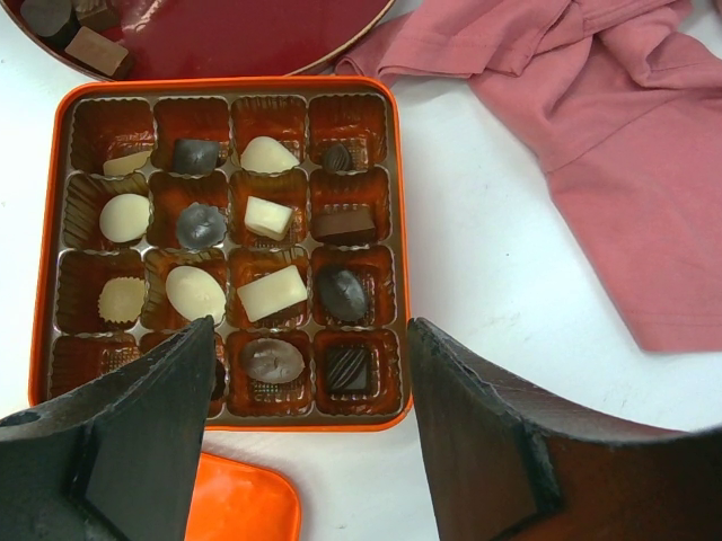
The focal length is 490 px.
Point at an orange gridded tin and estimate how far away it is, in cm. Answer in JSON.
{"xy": [119, 118], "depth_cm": 27.9}
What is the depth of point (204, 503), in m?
0.267
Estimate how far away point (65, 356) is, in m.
0.243
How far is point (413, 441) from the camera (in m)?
0.277
